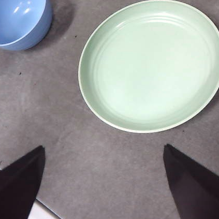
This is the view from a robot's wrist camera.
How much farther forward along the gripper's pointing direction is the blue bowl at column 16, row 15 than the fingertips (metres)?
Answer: around 0.38 metres
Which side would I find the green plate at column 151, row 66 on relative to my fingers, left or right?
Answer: right
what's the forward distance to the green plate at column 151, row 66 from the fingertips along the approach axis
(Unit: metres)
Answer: around 0.23 metres
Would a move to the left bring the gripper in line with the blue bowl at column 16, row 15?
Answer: yes
